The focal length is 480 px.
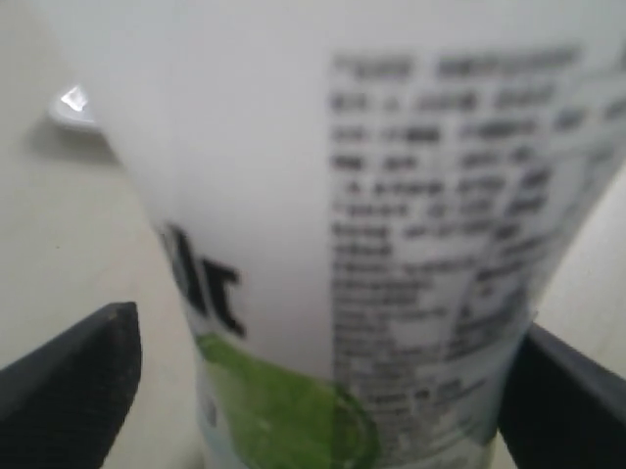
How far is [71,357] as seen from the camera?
80 millimetres

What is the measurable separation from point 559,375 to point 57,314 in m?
0.161

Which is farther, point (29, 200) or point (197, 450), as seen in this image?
point (29, 200)

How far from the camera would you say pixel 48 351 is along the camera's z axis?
8.0 cm

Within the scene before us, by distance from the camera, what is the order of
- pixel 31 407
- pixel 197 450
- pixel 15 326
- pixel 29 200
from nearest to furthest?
pixel 31 407, pixel 197 450, pixel 15 326, pixel 29 200

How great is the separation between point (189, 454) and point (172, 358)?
1.27 inches

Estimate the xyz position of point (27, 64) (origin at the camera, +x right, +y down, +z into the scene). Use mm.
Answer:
(-196, -117, 330)

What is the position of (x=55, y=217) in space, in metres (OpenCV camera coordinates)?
(-0.112, -0.007, 0.212)

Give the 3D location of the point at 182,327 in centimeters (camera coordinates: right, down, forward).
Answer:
(-4.5, 3.2, 16.9)

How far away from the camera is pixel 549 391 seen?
0.082 meters

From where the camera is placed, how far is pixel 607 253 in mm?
190

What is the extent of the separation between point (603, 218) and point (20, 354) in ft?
0.744

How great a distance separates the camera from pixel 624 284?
17.9 cm

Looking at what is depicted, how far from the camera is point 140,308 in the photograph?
0.574 feet

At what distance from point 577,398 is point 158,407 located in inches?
4.57

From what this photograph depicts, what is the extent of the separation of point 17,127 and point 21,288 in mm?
129

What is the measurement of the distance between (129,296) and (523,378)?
0.456ft

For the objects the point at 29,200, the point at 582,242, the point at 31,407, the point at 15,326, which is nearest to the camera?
the point at 31,407

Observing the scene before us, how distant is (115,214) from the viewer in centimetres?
21.3

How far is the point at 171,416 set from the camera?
0.146 m

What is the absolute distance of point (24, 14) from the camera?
1.324 feet

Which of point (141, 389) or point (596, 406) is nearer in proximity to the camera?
point (596, 406)

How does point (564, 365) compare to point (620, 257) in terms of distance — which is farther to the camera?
point (620, 257)
